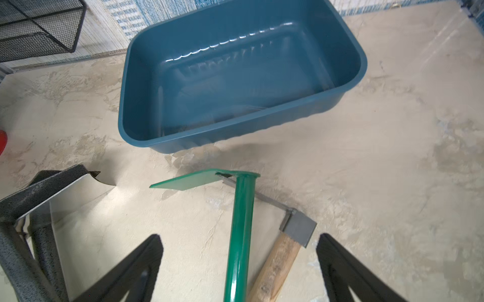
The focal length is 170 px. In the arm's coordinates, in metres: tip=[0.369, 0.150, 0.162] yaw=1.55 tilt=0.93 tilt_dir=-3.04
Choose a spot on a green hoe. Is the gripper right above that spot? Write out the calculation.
Green hoe: at (241, 235)
Going straight down, the gripper lands at: (258, 242)
Error right in the picture ≈ -0.014 m
Error up in the picture ≈ 0.007 m
Picture right, in the arm's axes = (cos(yaw), sin(yaw)) = (cos(1.55), sin(1.55)) = (0.021, 1.000)
Picture up, in the arm's axes = (-sin(yaw), cos(yaw)) = (-1.000, 0.021)
Move = error right × picture right + error up × picture up = -0.014 × (0.021, 1.000) + 0.007 × (-1.000, 0.021) = (-0.007, -0.014) m
Goal = tip + move = (0.369, 0.150) + (-0.007, -0.014) = (0.362, 0.136) m
Distance to move = √((-0.007)² + (-0.014)²) = 0.016 m
Lined up (within 0.02 m)? 0.016 < 0.02, so yes
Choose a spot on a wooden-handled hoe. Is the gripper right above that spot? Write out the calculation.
Wooden-handled hoe: at (277, 266)
Going straight down, the gripper lands at: (258, 242)
Error right in the picture ≈ 0.022 m
Error up in the picture ≈ -0.023 m
Picture right, in the arm's axes = (cos(yaw), sin(yaw)) = (cos(1.55), sin(1.55)) = (0.021, 1.000)
Picture up, in the arm's axes = (-sin(yaw), cos(yaw)) = (-1.000, 0.021)
Move = error right × picture right + error up × picture up = 0.022 × (0.021, 1.000) + (-0.023) × (-1.000, 0.021) = (0.023, 0.022) m
Goal = tip + move = (0.369, 0.150) + (0.023, 0.022) = (0.392, 0.172) m
Distance to move = √(0.023² + 0.022²) = 0.032 m
Lined up (within 0.02 m)? 0.032 ≥ 0.02, so no
